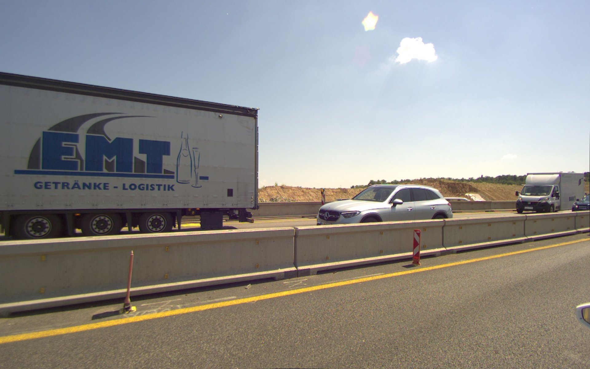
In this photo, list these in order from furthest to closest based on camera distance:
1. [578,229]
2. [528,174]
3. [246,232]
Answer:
1. [528,174]
2. [578,229]
3. [246,232]

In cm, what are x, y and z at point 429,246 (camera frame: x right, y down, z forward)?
(301, 130, 687)

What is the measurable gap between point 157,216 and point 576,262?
10308 millimetres

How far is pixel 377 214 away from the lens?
8.28 metres

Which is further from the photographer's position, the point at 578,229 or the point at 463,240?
the point at 578,229

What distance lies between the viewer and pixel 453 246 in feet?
23.8

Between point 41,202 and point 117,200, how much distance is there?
1.59m

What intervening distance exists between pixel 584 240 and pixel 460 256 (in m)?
5.60

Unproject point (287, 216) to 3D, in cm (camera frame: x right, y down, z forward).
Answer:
(-48, 143, 1542)

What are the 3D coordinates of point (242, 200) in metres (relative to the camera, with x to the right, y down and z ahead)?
(-1.72, 0.41, 9.57)

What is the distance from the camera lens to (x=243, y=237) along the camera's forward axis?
4633 mm

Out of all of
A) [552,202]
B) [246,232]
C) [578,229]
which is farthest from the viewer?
[552,202]

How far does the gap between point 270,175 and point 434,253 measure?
5.37 metres

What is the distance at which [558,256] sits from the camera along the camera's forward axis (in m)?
7.07

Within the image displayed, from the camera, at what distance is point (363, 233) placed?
19.6ft

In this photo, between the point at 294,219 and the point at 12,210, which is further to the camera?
the point at 294,219

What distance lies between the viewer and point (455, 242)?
743 centimetres

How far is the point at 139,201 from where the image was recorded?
830 cm

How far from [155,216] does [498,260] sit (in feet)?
28.9

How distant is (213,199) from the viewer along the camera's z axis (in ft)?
30.3

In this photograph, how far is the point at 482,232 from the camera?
8154 mm

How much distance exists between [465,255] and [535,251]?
7.34 ft
